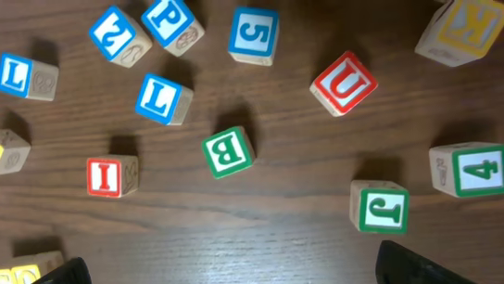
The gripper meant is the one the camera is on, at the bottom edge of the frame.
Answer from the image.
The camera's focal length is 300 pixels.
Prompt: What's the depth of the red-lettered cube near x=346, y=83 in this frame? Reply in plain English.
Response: Depth: 0.193 m.

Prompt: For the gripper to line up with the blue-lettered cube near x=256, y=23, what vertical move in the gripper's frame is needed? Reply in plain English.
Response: About 0.074 m up.

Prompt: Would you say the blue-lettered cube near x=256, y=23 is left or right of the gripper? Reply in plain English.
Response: Right!

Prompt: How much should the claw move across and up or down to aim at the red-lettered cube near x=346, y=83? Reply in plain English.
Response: Translate 0.079 m right and 0.039 m up.

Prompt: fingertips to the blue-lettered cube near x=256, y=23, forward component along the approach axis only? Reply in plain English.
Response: 0.149 m from the fingertips.

